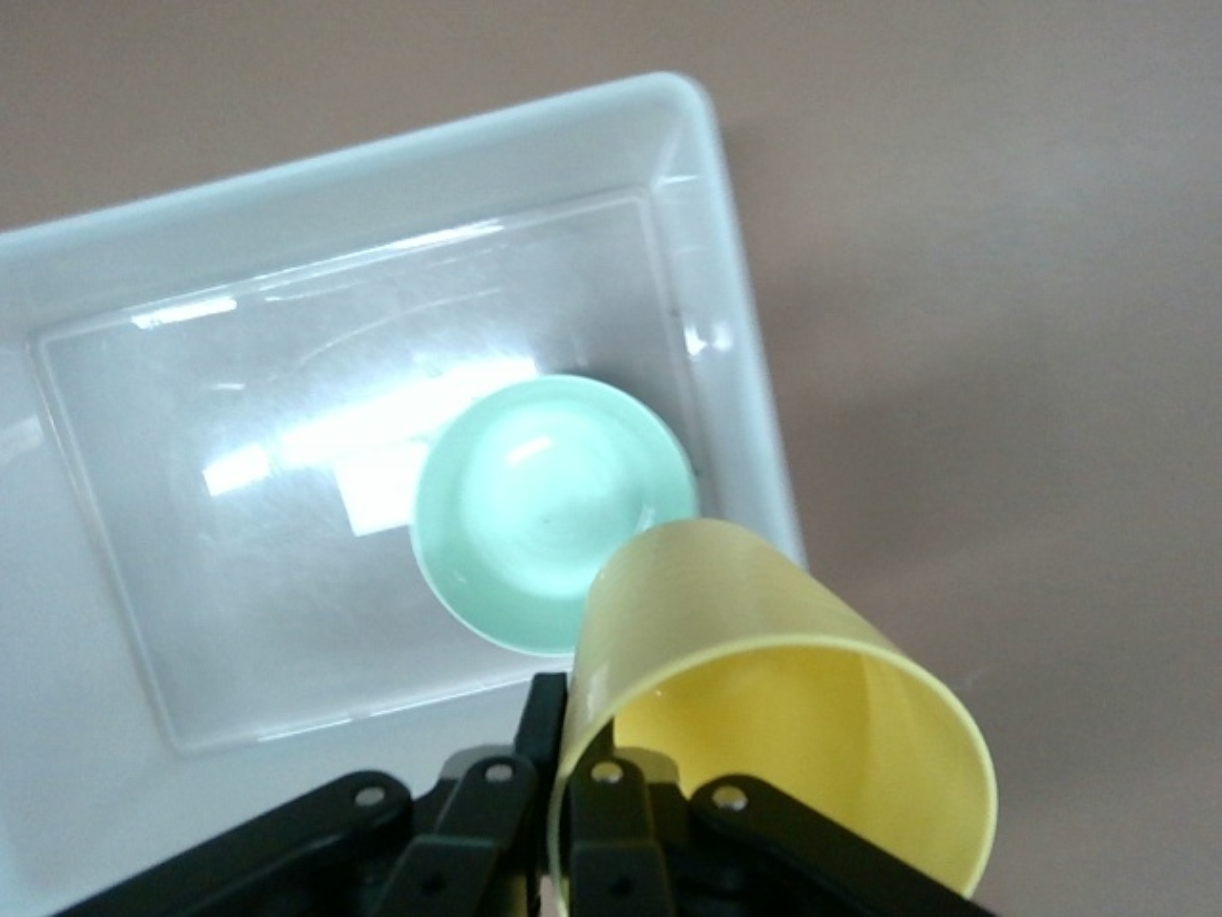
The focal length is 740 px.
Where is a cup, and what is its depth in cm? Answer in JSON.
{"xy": [785, 709], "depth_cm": 18.7}
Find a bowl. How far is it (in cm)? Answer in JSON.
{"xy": [545, 507], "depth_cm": 35.1}
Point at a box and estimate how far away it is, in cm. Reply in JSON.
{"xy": [751, 394], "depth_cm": 26.7}
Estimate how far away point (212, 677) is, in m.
0.356
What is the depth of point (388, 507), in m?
0.349
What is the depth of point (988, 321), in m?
0.346
